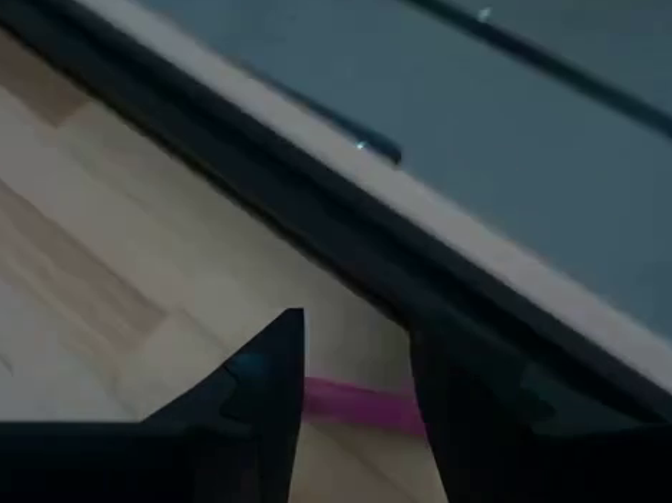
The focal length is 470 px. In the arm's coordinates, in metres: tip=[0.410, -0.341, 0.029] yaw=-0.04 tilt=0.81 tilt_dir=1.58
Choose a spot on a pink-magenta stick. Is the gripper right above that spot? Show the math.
Pink-magenta stick: pixel (356, 406)
Where the gripper would land: (356, 352)
Offset right in the image ≈ -0.001 m
Offset up in the image ≈ -0.015 m
Image right, in the arm's axes = (cos(yaw), sin(yaw)) = (cos(-0.04), sin(-0.04)) = (0.999, -0.040)
Image up, in the arm's axes = (-sin(yaw), cos(yaw)) = (0.040, 0.999)
Move = offset right × image right + offset up × image up = -0.001 × (0.999, -0.040) + (-0.015) × (0.040, 0.999) = (-0.002, -0.015) m
Goal = tip + move = (0.410, -0.341) + (-0.002, -0.015) = (0.408, -0.356) m
Distance to move = √((-0.002)² + (-0.015)²) = 0.015 m
Lined up (within 0.02 m)? 0.015 < 0.02, so yes
